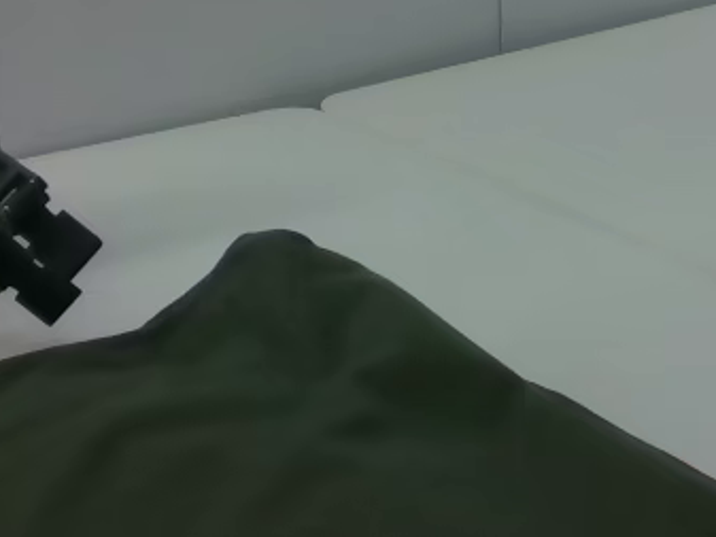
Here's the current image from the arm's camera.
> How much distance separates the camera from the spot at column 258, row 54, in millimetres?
around 880 mm
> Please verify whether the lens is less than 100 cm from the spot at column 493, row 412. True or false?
true
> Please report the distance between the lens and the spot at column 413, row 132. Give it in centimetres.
around 80.8 cm
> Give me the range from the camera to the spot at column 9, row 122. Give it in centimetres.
around 81.2 cm
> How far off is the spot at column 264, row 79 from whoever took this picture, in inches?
around 35.0 in
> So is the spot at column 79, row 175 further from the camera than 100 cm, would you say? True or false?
false
